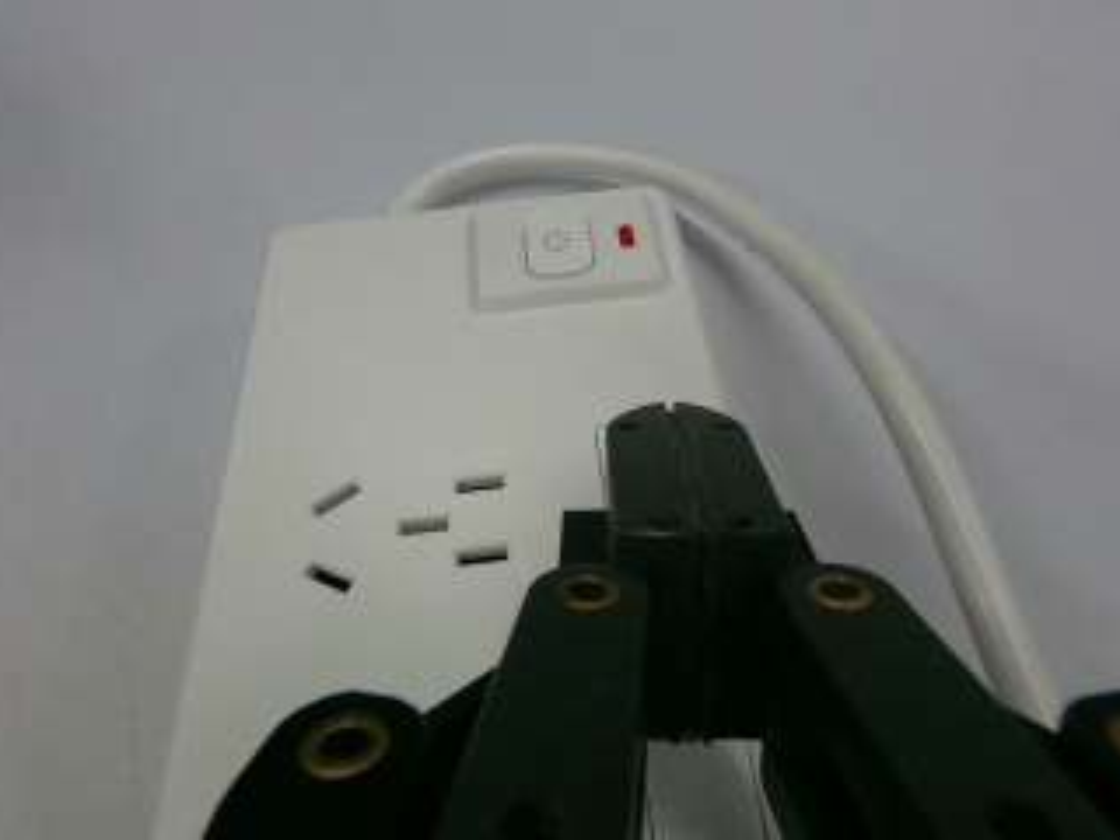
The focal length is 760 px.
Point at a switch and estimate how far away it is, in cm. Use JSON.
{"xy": [558, 229], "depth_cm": 15.2}
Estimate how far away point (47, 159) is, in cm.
22.0
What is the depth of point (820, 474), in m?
0.150
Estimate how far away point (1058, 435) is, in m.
0.151
